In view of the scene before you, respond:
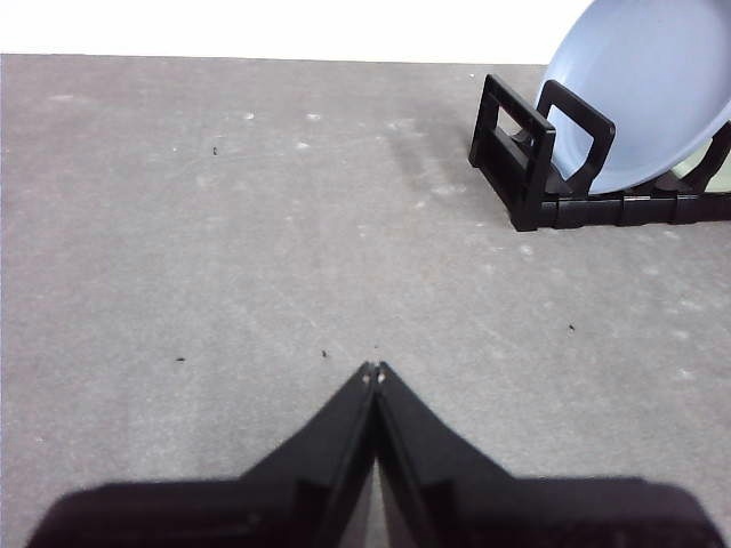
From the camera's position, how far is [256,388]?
0.251 metres

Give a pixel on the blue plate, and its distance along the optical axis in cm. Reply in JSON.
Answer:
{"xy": [651, 90], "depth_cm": 39.0}

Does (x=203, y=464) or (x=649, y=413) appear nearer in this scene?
(x=203, y=464)

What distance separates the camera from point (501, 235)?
37.8cm

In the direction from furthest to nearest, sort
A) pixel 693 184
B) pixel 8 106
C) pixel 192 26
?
pixel 192 26
pixel 8 106
pixel 693 184

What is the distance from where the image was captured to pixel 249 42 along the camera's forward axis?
662 mm

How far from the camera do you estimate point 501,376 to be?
27.0 centimetres

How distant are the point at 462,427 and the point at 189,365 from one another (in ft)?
0.448

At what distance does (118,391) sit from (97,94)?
0.404 meters

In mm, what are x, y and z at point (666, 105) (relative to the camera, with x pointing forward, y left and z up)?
(375, -210, 122)

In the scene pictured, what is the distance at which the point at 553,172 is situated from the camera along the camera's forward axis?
401mm

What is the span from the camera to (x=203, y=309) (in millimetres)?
291

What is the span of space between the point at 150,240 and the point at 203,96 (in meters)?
0.266

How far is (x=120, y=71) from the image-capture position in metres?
0.586

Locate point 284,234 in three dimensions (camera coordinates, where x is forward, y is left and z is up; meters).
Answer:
(0.356, 0.061, 0.028)

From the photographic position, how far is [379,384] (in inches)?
4.54

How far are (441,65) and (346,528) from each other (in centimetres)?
69.3
